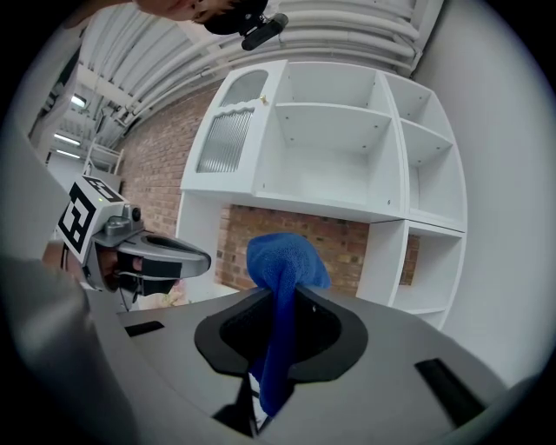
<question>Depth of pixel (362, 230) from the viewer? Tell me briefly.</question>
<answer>About 56.4 centimeters.</answer>
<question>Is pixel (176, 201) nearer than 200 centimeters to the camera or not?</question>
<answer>Yes.</answer>
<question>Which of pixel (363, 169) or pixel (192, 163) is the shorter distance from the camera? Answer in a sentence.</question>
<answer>Pixel (192, 163) is closer to the camera.</answer>
